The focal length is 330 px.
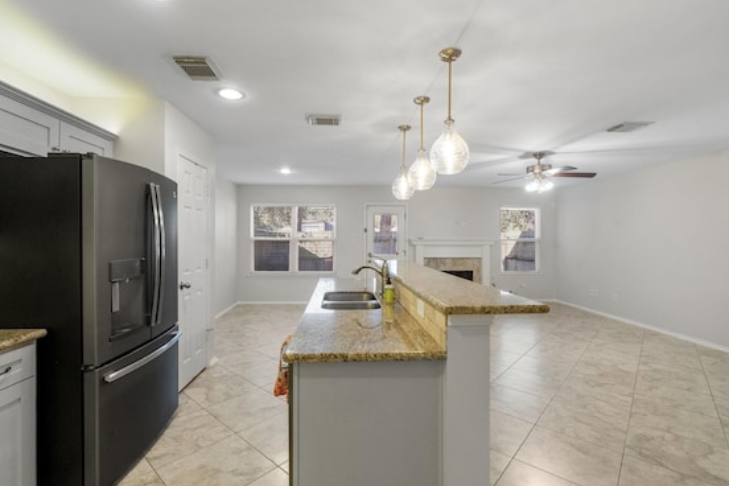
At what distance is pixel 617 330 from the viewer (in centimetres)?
506

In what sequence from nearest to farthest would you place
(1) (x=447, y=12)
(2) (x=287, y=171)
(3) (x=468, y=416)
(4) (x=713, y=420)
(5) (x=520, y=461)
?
(3) (x=468, y=416) < (1) (x=447, y=12) < (5) (x=520, y=461) < (4) (x=713, y=420) < (2) (x=287, y=171)

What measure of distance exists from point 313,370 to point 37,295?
4.94 ft

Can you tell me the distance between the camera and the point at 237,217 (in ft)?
22.1

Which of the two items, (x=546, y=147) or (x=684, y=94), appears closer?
(x=684, y=94)

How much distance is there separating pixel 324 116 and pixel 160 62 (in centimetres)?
134

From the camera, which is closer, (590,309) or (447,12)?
(447,12)

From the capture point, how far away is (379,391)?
55.6 inches

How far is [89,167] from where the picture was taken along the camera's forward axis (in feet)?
5.52

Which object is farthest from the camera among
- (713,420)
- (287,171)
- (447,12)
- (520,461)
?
(287,171)

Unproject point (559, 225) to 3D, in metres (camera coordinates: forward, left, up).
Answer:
(7.24, -4.17, 0.38)

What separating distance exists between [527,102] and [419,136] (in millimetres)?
1163

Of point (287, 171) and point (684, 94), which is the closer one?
point (684, 94)

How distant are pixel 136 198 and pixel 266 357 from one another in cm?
248

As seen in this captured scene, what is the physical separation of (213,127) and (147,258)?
1795 millimetres

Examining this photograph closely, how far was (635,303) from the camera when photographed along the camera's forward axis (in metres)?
5.38

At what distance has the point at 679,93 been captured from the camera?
102 inches

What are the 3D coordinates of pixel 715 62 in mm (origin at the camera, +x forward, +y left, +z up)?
(2155, -2211, 1139)

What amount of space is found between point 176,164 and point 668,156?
5.93 meters

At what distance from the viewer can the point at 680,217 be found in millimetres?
4695

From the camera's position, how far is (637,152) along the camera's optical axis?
431 cm

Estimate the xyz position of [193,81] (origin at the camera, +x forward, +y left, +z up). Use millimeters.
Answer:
(2337, 1226, 1155)

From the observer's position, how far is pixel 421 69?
2201mm
